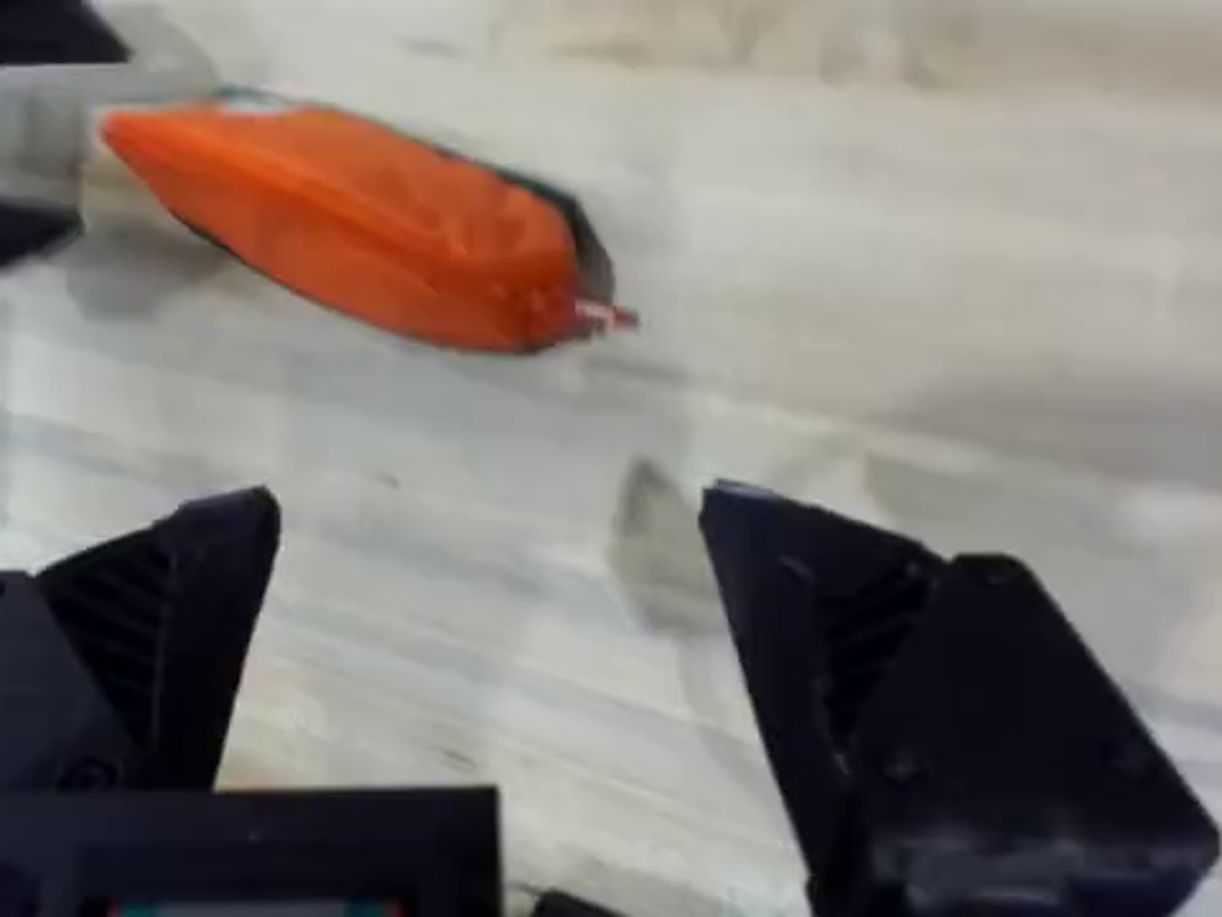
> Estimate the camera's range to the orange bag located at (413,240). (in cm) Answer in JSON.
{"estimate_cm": 36.7}
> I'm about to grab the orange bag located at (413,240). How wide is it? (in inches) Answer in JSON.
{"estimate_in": 3.2}
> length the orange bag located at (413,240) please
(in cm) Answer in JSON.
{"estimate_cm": 25.0}
